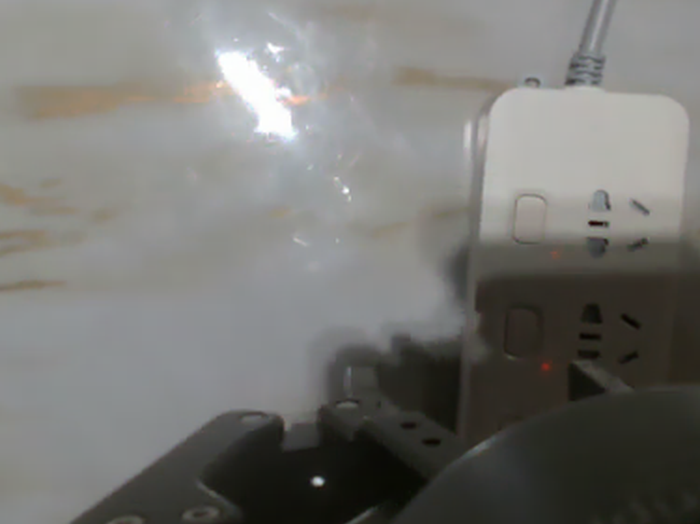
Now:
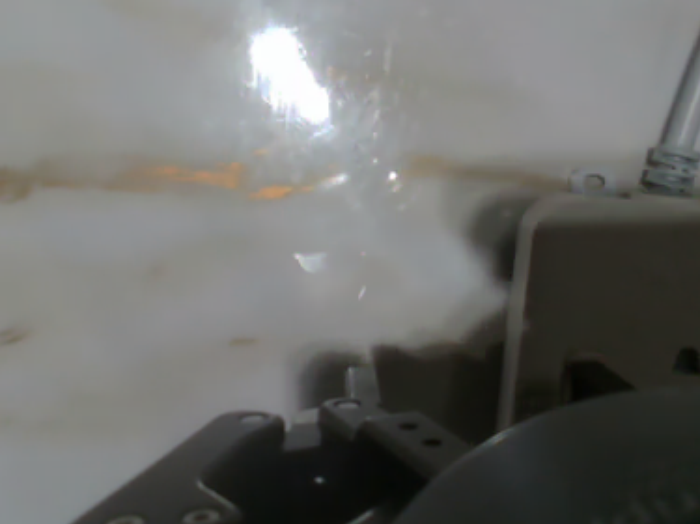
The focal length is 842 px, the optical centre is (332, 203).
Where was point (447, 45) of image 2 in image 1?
out of view
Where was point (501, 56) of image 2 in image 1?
out of view
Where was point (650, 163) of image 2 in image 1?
[571, 66]
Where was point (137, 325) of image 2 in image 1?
[196, 203]
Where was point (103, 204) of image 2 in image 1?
[169, 112]
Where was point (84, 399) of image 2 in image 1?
[156, 262]
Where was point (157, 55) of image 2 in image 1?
[209, 0]
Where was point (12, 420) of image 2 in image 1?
[101, 280]
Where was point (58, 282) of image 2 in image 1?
[136, 173]
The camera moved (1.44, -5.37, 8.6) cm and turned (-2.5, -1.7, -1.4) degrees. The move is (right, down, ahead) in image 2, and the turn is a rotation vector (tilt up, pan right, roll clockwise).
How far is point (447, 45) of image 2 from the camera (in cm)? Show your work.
In image 1: out of view, so can't triangulate
Depth by eye ≈ 24.7 cm
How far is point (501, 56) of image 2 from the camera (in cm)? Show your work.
In image 1: out of view, so can't triangulate
Depth by eye ≈ 24.6 cm
